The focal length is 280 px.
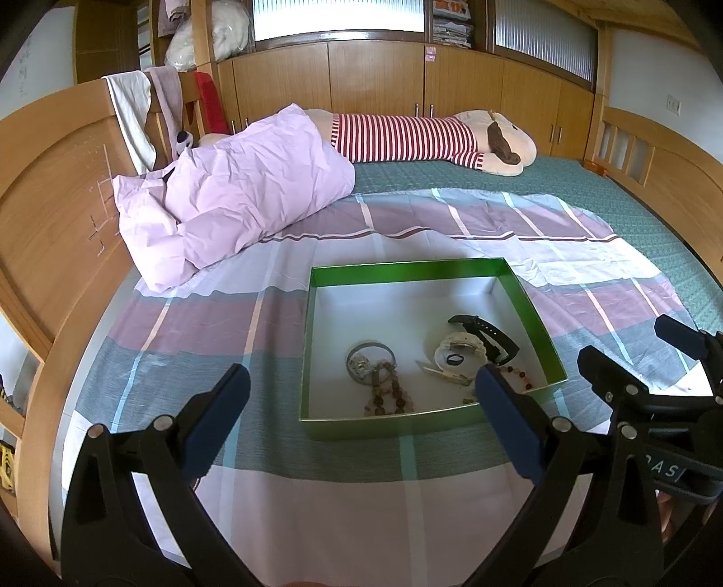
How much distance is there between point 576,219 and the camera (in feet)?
1.95

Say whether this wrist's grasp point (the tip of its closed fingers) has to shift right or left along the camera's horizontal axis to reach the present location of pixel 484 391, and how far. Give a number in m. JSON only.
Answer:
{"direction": "right", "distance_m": 0.051}

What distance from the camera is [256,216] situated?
1.623 ft

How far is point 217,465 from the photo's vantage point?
232mm

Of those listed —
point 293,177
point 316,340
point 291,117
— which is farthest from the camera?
point 291,117

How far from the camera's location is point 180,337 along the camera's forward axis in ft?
1.19

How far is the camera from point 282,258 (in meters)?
0.50

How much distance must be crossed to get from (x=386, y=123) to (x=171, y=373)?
0.94 meters

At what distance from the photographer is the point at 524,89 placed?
34.81 inches

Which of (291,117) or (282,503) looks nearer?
(282,503)

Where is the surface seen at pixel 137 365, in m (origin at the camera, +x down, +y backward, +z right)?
(0.124, -0.316, -0.350)

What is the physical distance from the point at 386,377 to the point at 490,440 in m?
0.15

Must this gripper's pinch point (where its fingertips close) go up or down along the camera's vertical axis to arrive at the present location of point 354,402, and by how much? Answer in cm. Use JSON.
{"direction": "down", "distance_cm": 9.7}

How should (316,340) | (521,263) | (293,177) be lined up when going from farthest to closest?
(293,177)
(521,263)
(316,340)

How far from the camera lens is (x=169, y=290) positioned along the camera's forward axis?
17.40 inches

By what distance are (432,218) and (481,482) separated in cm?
51.4

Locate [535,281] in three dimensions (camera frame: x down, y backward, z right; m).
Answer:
(-0.009, -0.429, 0.313)

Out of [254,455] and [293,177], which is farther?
[293,177]

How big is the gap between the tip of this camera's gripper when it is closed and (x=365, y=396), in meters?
0.19

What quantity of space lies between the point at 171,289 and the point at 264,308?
0.725ft

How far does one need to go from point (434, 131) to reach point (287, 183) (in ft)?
2.02

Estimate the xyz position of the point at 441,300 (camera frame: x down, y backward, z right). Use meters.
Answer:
(0.020, -0.399, 0.118)

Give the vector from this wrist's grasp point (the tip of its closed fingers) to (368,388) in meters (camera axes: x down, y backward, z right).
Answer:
(0.083, -0.177, 0.009)

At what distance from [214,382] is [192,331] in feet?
0.35

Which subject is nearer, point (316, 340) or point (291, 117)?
point (316, 340)

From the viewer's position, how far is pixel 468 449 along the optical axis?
0.25 metres

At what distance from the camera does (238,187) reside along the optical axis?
48.1cm
